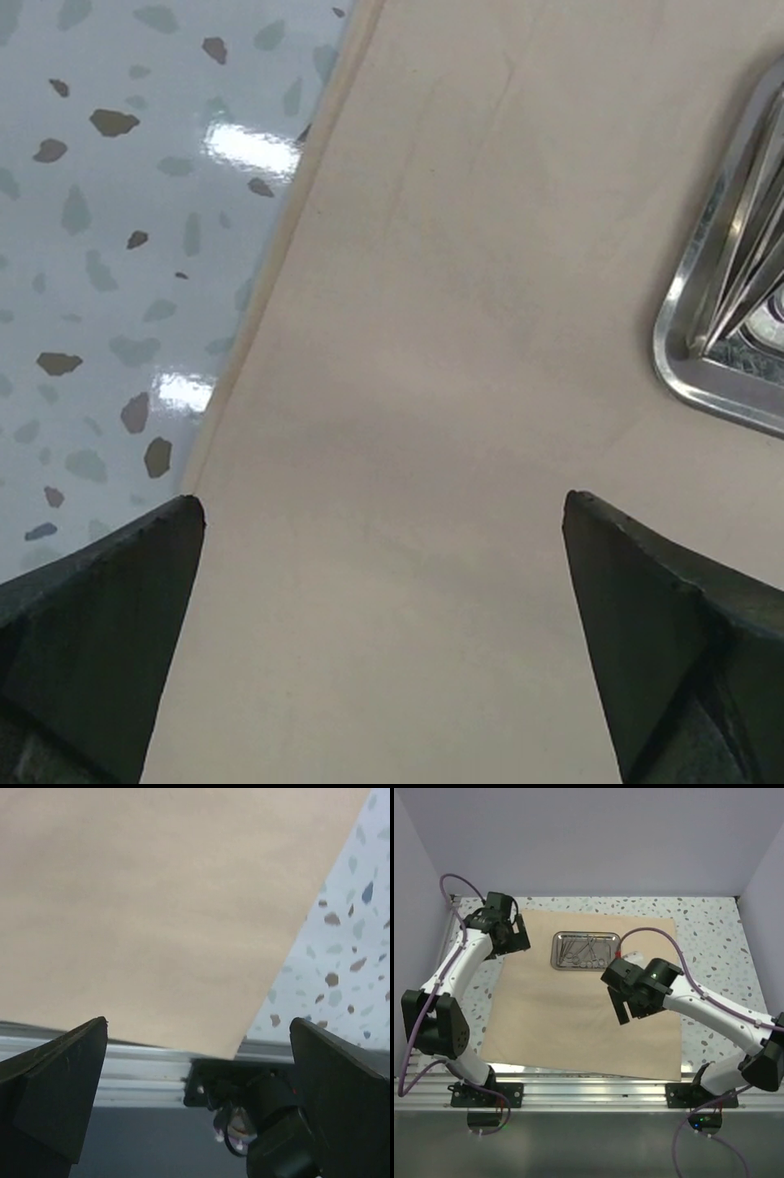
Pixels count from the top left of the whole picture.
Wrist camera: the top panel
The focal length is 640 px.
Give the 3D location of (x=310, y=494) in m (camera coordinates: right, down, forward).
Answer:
(-0.039, 0.049, 0.307)

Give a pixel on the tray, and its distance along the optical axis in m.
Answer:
[701, 353], 0.290 m

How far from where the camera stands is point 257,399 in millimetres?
296

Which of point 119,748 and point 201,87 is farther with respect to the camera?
point 201,87

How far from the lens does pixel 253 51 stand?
26.0 centimetres

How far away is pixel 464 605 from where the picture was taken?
0.322m

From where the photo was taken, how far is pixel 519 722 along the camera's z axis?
0.340m

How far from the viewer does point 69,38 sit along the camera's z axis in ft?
0.850

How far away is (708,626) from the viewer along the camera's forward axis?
0.077 m

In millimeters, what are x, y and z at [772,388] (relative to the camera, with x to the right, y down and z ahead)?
(181, -2, 294)

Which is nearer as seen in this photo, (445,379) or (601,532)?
(601,532)

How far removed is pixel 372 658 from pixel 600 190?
255mm

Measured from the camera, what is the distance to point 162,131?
0.268m

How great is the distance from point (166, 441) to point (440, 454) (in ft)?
0.421

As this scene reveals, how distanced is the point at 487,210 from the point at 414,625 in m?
0.207

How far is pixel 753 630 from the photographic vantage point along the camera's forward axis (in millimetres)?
70

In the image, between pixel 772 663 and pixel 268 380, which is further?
pixel 268 380

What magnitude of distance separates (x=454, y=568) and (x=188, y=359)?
16.3 cm
